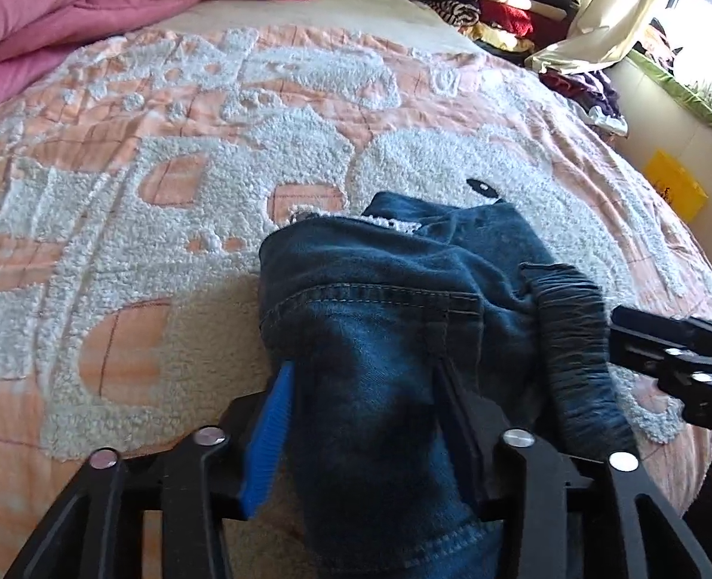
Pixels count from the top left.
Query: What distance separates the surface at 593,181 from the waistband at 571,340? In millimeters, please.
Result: 329
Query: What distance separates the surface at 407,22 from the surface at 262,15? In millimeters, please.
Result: 391
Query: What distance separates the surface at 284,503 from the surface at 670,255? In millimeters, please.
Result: 464
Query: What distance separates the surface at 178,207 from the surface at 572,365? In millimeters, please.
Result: 226
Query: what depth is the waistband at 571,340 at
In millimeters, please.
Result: 130
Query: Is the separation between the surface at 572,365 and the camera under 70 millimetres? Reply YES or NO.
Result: NO.
